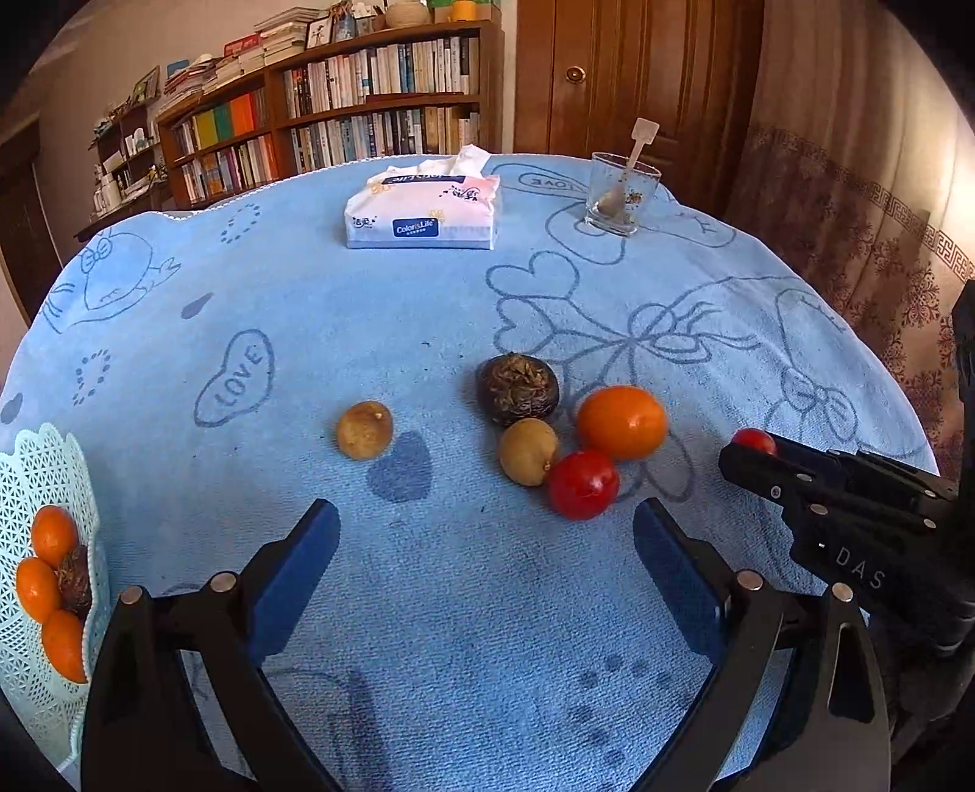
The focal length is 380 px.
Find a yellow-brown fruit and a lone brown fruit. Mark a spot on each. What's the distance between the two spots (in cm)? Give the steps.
Yellow-brown fruit: at (528, 451), depth ≈ 15.1 cm
Lone brown fruit: at (364, 430), depth ≈ 15.6 cm
Offset in the image plane ≈ 7.0 cm
Depth offset = 15.6 − 15.1 = 0.5 cm
Distance = √(offset in the image plane² + depth offset²) = √(7.0² + 0.5²) = 7.0 cm
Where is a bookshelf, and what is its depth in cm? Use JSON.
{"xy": [342, 104], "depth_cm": 95.0}
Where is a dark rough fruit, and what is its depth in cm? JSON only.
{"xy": [517, 388], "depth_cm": 17.0}
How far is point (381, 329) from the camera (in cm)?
22.7
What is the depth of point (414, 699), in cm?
10.1
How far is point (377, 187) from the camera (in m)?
0.276
